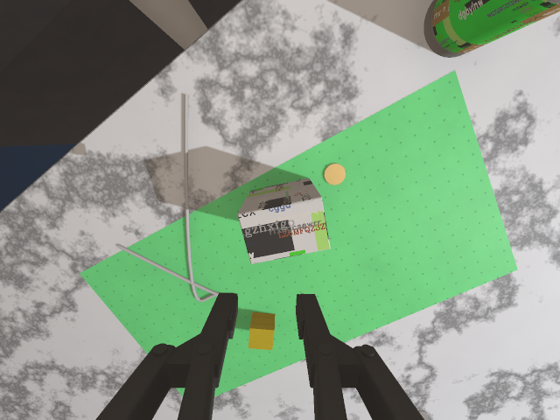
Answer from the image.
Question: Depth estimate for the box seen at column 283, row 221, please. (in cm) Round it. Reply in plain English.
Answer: I'd estimate 20 cm.

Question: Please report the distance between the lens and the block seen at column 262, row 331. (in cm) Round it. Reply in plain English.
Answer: The depth is 31 cm.

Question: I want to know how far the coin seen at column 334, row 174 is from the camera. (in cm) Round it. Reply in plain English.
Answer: It's 29 cm away.

